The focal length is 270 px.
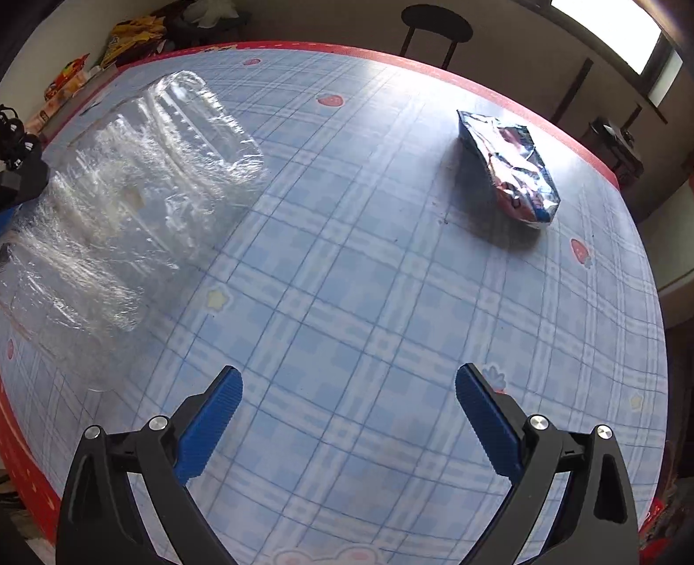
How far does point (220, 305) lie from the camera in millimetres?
143

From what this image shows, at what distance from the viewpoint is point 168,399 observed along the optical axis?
0.12m

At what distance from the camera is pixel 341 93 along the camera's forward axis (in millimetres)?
227

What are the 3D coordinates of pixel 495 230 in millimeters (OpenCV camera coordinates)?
(106, -38, 170)

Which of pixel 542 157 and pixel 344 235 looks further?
pixel 542 157

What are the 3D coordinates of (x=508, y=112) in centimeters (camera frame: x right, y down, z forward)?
(20.2, -21.4, 24.4)

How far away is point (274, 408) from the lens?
124 mm

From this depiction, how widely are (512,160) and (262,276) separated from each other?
0.20m

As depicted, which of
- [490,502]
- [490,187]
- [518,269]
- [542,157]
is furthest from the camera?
[542,157]

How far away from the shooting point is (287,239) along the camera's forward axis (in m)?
0.16

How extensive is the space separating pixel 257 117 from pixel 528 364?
29.3 centimetres

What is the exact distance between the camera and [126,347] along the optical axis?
119 mm

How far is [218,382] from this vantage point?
0.300 ft

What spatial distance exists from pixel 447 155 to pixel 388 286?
13.1 cm

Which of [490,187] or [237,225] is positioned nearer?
[237,225]

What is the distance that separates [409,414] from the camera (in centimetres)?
12.6

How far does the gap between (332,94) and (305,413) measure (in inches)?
10.80
